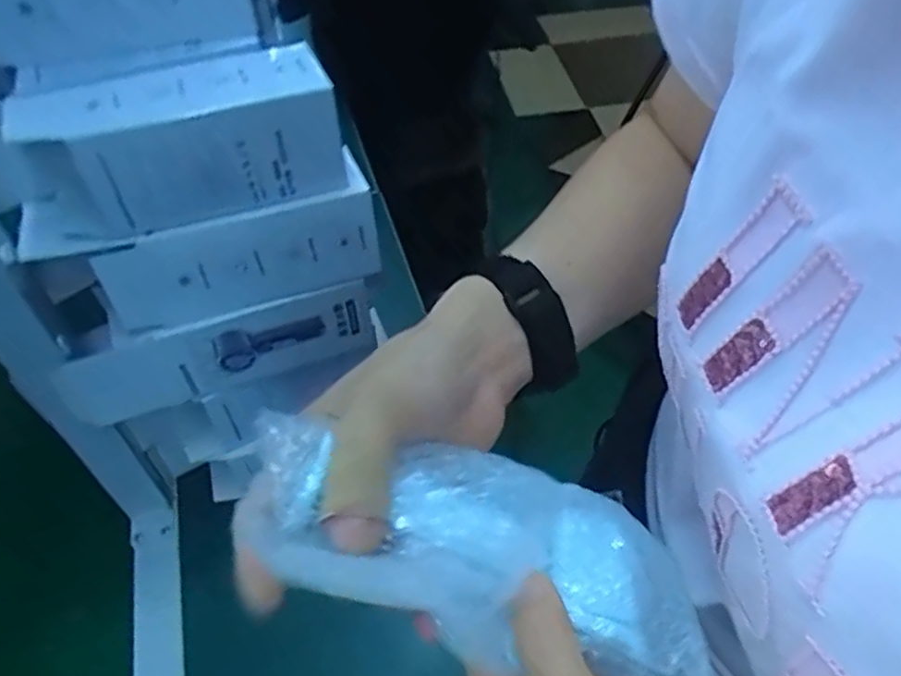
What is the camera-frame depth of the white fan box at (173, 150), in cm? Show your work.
Edge pixels: (24, 176), (337, 117)
Real span parallel to the image plane ≈ 20.8 cm
Span in pixels = sqrt((337 - 24)^2 + (176 - 117)^2) = 319 px
Focal length ≈ 690 px
Distance = focal length * real span / span in pixels = 690 * 20.8 / 319 = 45.0 cm
